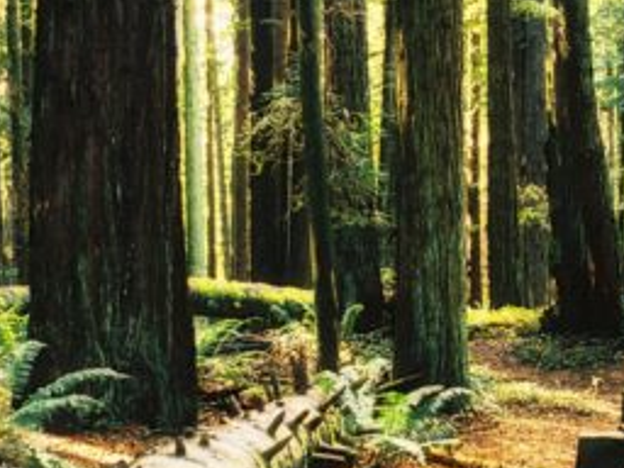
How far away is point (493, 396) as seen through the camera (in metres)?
10.9

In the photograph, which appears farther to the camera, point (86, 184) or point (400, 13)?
point (400, 13)

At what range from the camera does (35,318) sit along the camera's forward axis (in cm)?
809

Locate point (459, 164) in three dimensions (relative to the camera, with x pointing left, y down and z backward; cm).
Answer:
(-122, -57, -998)

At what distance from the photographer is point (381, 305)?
15.2m

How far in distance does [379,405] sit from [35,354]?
9.87 feet

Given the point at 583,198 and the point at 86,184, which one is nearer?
the point at 86,184

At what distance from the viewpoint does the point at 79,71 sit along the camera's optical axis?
8022 mm

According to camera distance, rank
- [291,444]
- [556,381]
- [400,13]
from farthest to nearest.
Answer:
[556,381], [400,13], [291,444]

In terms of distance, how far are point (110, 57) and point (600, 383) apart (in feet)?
21.6

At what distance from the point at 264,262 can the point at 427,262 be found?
9.20 m

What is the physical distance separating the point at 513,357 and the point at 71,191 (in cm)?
693

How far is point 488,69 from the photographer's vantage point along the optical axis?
15907mm

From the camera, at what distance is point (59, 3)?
806 cm

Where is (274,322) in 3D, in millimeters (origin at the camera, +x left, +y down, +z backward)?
(457, 1129, -15533)

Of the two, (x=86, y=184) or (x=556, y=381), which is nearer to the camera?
(x=86, y=184)

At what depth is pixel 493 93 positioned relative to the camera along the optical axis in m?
15.8

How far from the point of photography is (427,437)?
8.83 meters

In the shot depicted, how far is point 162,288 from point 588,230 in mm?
6722

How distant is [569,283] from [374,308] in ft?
8.39

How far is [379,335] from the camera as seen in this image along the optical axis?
14423 millimetres

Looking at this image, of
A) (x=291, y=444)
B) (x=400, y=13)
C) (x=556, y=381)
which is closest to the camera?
(x=291, y=444)

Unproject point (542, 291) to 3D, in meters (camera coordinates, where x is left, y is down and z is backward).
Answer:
(-4.65, 1.16, -24.18)
